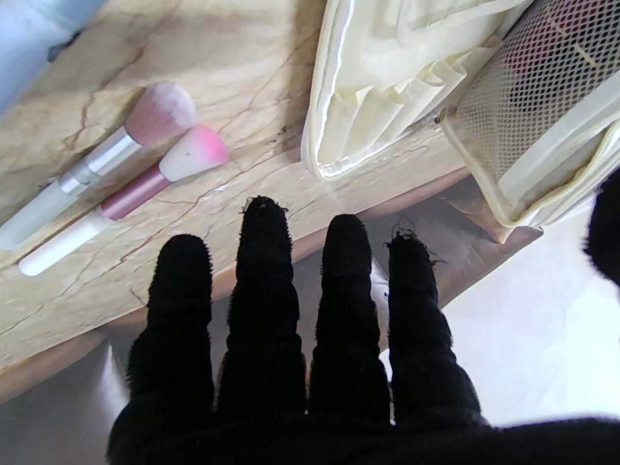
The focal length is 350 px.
How far away from the viewer does pixel (545, 37) sit? Reply in plain English.
Maybe 20.2 cm.
At what distance from the camera does pixel (530, 301) appear? Reply in plain English.
Looks like 66.4 cm.
pixel (96, 79) vs pixel (500, 283), which is further away
Reply in plain English.
Pixel (500, 283) is further.
Figure out whether pixel (305, 238) or pixel (110, 72) is nearer the camera. Reply in plain English.
Pixel (110, 72) is closer to the camera.
How long would a straight line from pixel (96, 79) to pixel (305, 238) be? Reply in plain English.
About 43.7 cm.
From the camera, how far is pixel (104, 298)? Reply in plain English.
35.5 cm, roughly.
